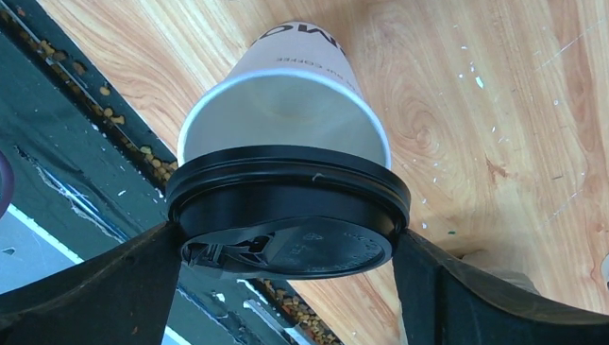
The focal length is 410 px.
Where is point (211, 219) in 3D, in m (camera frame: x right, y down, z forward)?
(-0.028, 0.014, 0.122)

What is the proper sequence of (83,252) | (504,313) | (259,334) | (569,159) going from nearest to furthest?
(504,313) → (569,159) → (83,252) → (259,334)

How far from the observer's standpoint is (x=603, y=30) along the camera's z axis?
0.24m

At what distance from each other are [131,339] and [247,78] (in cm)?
9.2

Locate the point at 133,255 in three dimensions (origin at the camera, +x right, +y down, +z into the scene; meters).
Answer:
(-0.045, 0.022, 0.106)

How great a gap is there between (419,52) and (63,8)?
0.710 feet

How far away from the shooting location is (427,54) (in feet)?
0.82

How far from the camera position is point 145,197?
12.90 inches

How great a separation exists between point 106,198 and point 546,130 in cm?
33.7

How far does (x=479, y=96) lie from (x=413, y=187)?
8.2 cm

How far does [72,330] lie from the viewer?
0.08m

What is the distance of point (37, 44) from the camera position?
0.889 ft

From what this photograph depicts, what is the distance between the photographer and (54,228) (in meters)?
0.35

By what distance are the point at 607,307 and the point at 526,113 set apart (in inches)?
9.87

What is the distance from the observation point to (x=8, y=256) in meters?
0.37

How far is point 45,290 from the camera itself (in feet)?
0.27

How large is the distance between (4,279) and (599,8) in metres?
0.53

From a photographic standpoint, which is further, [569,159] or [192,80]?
[569,159]

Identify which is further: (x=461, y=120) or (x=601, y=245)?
(x=601, y=245)

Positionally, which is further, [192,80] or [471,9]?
[192,80]

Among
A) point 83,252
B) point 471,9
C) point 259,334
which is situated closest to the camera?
point 471,9

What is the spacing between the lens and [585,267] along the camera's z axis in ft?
1.17

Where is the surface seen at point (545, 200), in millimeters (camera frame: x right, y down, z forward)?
(187, 22, 313)
